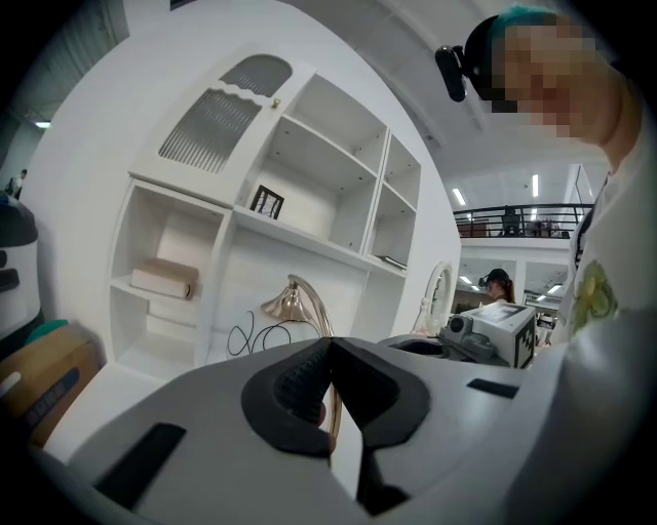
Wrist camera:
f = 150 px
Comparing point column 206, row 313 and the white shelves at column 318, row 164, the more distant object is the white shelves at column 318, row 164.
In this image, the depth of point column 325, row 275 is roughly 72 centimeters.
Looking through the camera, point column 209, row 352 is about 47 centimeters away.
Measured from the camera, point column 395, row 326 is 64 centimeters away.
Point column 440, row 159 appears at a camera distance of 343 centimeters.
The z-distance from the camera to point column 356, row 233 is 55 centimeters.
